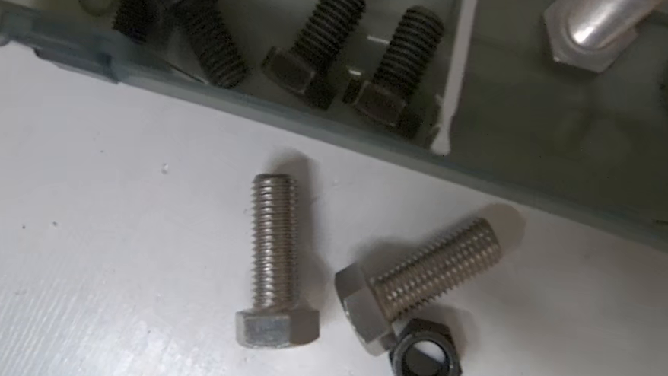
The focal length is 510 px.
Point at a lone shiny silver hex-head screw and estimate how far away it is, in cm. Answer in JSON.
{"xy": [277, 256], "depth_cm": 15.5}
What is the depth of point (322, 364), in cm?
16.9
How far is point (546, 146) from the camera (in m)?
0.160
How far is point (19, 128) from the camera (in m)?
0.178
